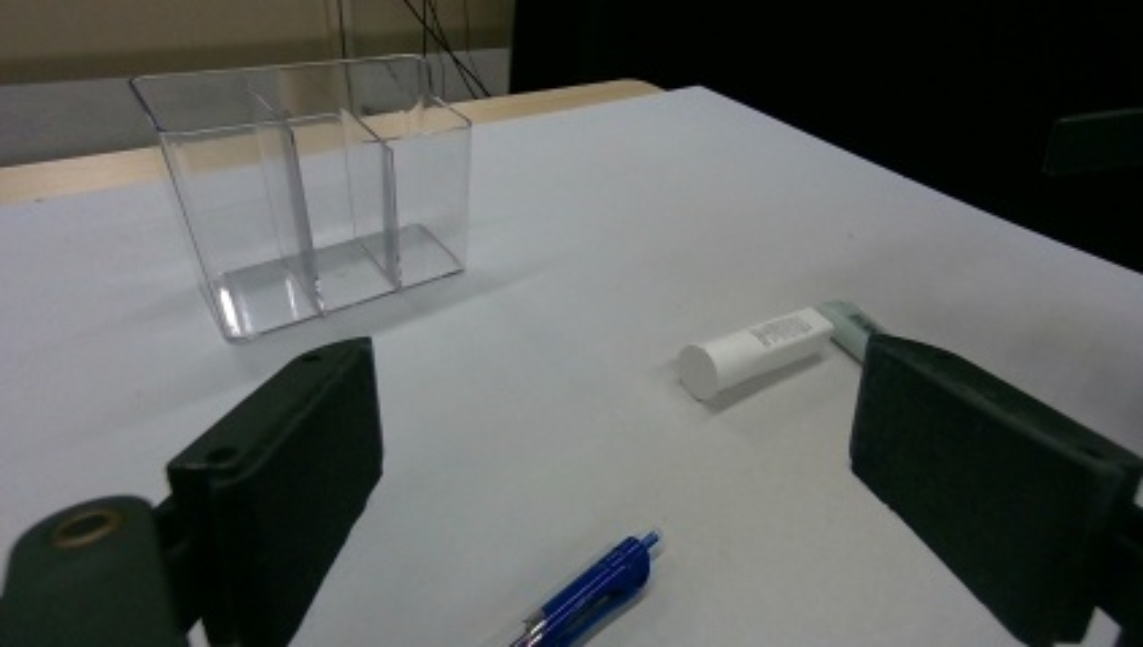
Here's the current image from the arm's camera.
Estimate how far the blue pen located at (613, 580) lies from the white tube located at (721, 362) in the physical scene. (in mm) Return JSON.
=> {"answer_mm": 113}
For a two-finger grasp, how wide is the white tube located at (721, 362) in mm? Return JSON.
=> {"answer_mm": 24}
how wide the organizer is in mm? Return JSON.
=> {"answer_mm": 131}
